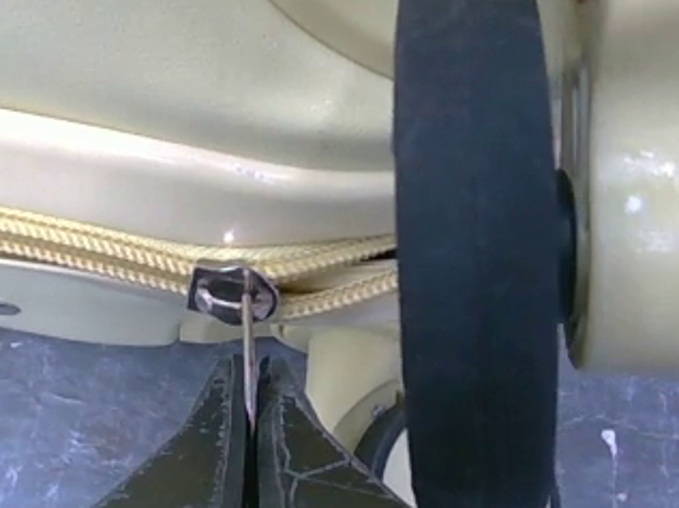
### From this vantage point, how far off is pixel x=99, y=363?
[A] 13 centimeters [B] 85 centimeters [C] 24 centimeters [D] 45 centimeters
C

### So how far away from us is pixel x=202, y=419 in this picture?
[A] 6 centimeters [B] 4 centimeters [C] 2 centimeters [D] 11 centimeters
D

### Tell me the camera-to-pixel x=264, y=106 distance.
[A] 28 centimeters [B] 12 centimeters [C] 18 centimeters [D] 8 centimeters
B

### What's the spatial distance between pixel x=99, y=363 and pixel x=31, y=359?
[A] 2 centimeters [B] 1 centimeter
A

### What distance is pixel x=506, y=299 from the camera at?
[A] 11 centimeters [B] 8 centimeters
B

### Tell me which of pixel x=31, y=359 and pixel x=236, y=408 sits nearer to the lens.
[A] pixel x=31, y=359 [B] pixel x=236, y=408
B

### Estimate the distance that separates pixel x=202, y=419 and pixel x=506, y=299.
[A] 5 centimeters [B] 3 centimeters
A

